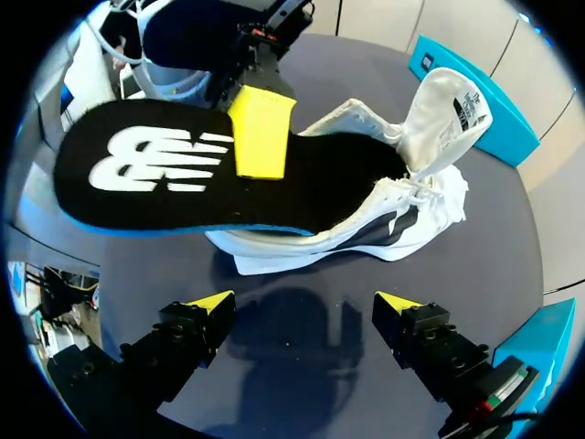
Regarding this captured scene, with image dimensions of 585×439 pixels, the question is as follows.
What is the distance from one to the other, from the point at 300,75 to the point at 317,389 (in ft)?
1.678

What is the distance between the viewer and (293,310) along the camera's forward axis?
17.4cm

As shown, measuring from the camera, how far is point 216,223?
67 millimetres

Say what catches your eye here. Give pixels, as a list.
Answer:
- white shoe (417, 197)

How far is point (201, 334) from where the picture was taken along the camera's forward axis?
0.062 m

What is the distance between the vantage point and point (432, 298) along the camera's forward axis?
179 millimetres

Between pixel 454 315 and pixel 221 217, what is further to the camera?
pixel 454 315

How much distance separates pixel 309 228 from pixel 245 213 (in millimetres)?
38

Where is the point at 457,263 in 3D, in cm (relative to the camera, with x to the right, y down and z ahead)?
(20.2, 5.1, 19.3)

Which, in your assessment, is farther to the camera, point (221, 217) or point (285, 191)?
point (285, 191)

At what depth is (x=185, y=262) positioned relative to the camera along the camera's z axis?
0.184m

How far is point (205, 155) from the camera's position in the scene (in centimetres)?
6.3

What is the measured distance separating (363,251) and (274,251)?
0.330ft

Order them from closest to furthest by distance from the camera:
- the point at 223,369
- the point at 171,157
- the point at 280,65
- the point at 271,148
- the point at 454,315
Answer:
the point at 171,157
the point at 271,148
the point at 223,369
the point at 454,315
the point at 280,65

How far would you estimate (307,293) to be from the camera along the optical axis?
180 millimetres

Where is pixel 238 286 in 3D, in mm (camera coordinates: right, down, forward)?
(-68, 62, 179)

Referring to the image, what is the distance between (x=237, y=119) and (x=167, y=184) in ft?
0.131

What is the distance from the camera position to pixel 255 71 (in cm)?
6.8
